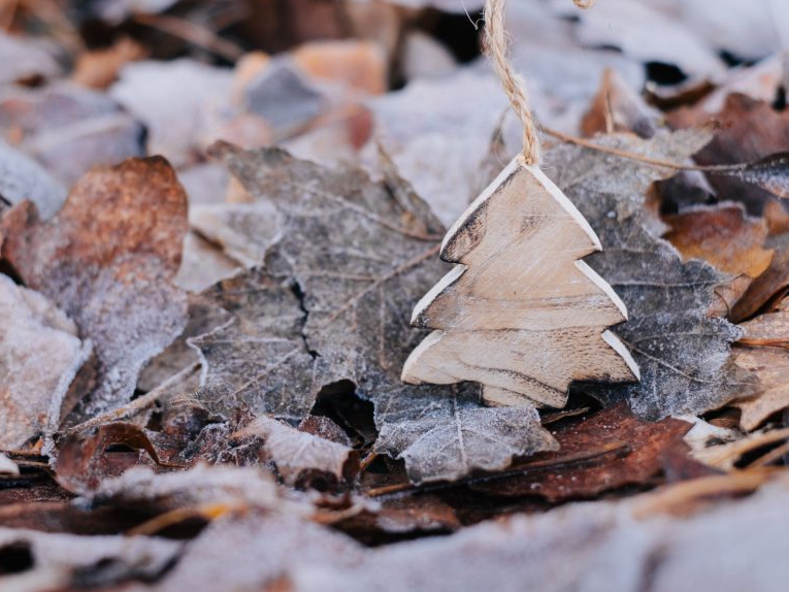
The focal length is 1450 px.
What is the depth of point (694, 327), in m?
0.339
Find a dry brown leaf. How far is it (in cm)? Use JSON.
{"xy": [110, 266], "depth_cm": 38.1}
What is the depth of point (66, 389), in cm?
35.2
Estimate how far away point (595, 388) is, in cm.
34.1
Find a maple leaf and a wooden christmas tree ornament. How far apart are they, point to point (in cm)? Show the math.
Maple leaf: pixel (350, 317), depth ≈ 35.8 cm
Wooden christmas tree ornament: pixel (523, 258), depth ≈ 32.7 cm
Offset in the image plane ≈ 4.2 cm
Depth offset = 35.8 - 32.7 = 3.1 cm
Distance = sqrt(offset in the image plane^2 + depth offset^2) = sqrt(4.2^2 + 3.1^2) = 5.2 cm
